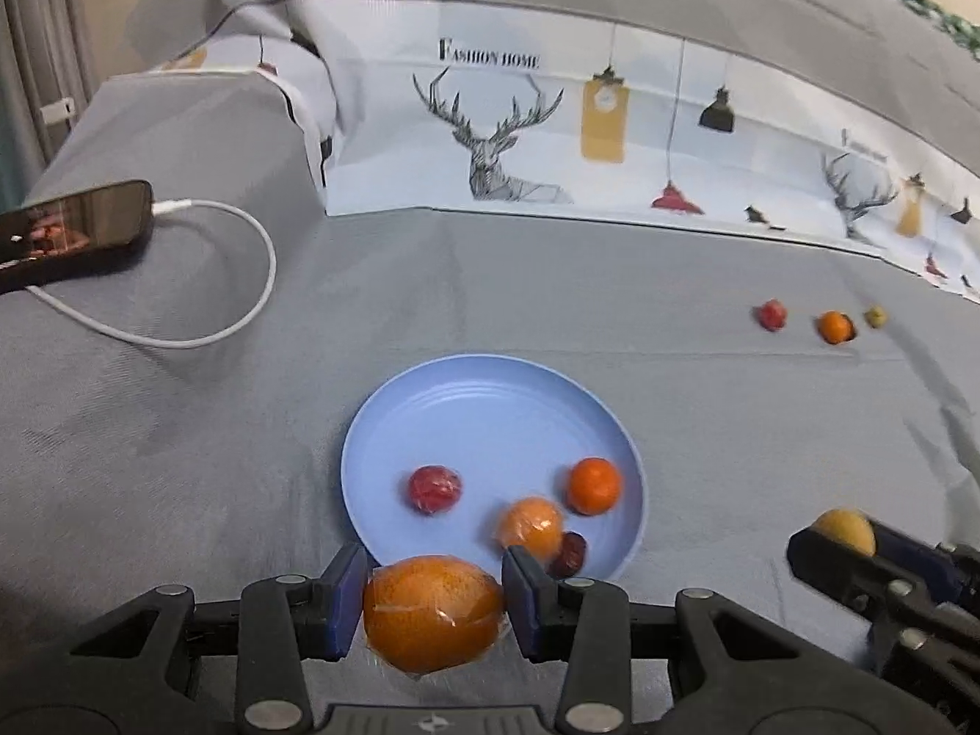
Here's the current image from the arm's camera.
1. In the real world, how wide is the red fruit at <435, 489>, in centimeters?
Looks like 3.4 centimeters.
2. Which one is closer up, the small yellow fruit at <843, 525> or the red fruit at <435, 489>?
The small yellow fruit sits closer.
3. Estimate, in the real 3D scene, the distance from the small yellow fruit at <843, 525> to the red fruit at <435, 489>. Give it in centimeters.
Roughly 23.3 centimeters in a straight line.
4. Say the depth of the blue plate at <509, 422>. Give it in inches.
Approximately 15.3 inches.
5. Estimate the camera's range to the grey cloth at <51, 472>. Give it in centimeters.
18.2 centimeters from the camera.
